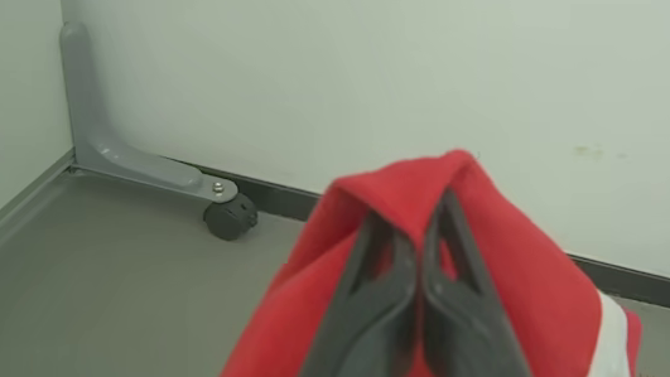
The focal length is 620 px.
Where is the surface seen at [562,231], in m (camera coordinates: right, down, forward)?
(0.300, 0.058, 0.775)

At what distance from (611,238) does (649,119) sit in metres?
0.18

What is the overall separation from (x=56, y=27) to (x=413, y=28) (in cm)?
40.4

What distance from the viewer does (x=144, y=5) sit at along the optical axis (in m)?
0.74

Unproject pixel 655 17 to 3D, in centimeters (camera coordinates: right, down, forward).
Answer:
(33.9, -18.1, 60.5)

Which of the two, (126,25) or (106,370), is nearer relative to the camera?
(106,370)

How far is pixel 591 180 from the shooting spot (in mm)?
728

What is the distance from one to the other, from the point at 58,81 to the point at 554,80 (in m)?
0.58

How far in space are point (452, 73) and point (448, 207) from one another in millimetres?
620

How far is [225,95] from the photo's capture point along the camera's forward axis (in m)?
0.79

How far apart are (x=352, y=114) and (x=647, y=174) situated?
0.37 meters

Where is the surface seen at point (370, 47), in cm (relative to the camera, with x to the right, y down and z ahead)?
(4.4, -16.1, 70.4)

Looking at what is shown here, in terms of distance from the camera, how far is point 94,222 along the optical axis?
0.82m

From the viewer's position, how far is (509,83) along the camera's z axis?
0.69m

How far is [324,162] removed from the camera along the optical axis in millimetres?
804

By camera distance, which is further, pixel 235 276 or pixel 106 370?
pixel 235 276

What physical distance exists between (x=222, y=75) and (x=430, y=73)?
25.5cm

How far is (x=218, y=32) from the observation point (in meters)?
0.74

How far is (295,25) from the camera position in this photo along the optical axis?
711 millimetres

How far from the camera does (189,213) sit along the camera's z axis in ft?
2.78
